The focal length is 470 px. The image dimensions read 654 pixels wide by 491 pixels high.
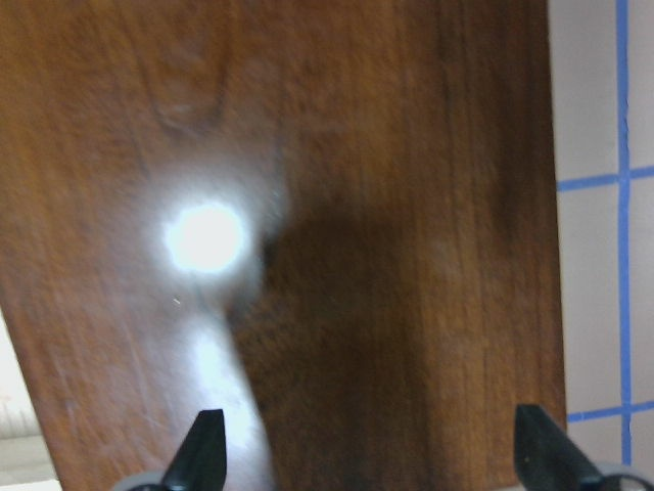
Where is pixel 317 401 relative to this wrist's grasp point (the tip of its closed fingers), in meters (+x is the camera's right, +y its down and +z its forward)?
(-0.018, 0.018, 0.072)

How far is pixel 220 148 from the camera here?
0.203m

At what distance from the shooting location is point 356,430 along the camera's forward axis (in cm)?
23.6

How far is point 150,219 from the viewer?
20.9 centimetres

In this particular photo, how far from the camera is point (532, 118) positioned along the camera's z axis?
0.203 m

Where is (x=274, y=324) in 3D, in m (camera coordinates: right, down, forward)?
(-0.026, 0.036, 0.222)

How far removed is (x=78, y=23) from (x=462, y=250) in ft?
0.616

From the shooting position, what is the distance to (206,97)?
0.198 meters

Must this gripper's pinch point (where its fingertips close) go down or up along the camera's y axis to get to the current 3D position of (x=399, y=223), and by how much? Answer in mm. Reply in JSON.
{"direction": "up", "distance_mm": 68}

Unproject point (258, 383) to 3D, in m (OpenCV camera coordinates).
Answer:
(-0.035, 0.065, 0.229)

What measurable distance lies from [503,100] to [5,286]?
235 millimetres

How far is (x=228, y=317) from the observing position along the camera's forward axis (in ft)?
0.724

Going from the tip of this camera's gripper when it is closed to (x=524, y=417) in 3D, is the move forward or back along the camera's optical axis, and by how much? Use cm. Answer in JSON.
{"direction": "back", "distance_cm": 2.3}

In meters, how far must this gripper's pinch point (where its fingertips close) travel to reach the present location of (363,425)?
0.081

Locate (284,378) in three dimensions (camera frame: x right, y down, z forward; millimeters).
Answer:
(-22, 63, 229)

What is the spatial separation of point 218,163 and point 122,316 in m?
0.085

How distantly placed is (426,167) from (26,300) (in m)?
0.191

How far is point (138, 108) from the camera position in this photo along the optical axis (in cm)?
19.8

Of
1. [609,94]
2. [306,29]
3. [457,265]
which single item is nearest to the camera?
[306,29]

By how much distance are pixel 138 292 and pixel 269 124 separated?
96 mm

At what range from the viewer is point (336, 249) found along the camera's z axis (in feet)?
0.703

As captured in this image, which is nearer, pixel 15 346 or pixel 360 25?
pixel 360 25

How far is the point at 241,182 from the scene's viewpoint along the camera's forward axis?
0.206 meters

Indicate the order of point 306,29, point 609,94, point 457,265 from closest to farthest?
point 306,29, point 457,265, point 609,94

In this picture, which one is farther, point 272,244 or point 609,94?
point 609,94

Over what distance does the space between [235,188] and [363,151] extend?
58 millimetres
